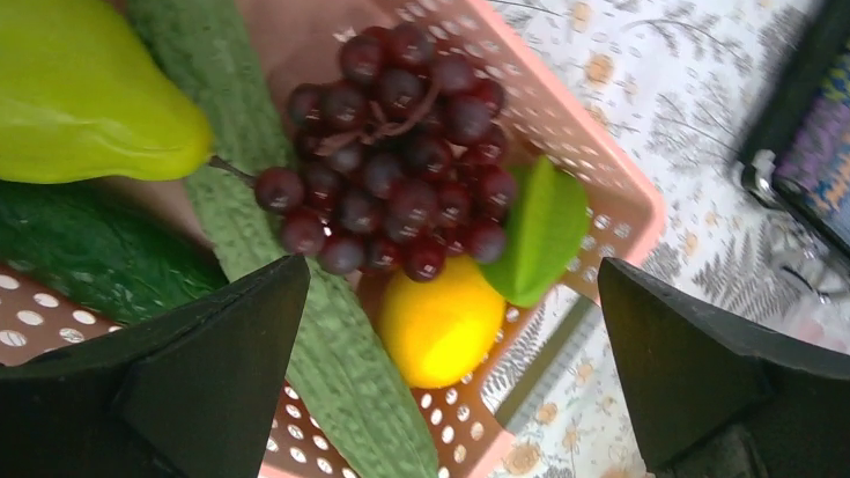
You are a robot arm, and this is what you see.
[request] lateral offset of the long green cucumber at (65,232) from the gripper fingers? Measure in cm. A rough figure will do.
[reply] Left: 15 centimeters
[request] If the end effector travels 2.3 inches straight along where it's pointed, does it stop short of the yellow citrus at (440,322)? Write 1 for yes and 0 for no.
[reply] 0
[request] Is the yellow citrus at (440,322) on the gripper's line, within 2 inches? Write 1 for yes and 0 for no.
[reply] 0
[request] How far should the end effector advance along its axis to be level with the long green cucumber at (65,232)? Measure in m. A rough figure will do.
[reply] 0.03 meters
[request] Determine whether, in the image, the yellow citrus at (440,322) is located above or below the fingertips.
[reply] Below
